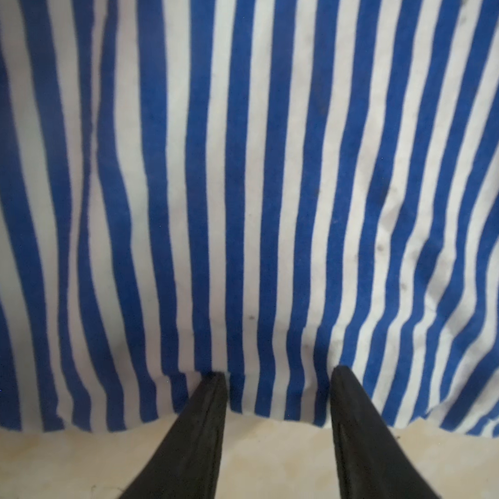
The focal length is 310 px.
fingertips to the striped cloth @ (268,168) along approach axis: 1.0 cm
the striped cloth lateral displacement from the fingertips: 0.1 cm left
